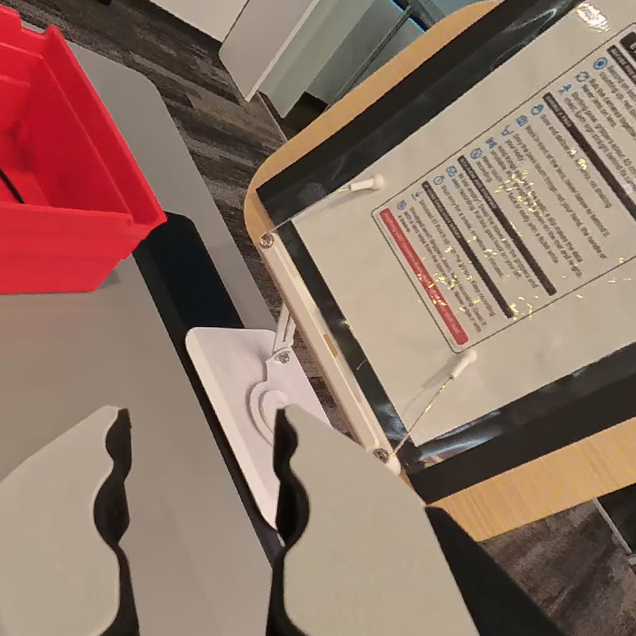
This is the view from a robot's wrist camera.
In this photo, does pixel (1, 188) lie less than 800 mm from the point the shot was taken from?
yes
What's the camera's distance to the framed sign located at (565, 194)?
400 mm
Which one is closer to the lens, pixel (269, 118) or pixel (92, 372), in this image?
pixel (92, 372)
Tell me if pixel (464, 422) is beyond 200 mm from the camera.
yes
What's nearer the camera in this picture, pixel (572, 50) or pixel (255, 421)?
pixel (572, 50)
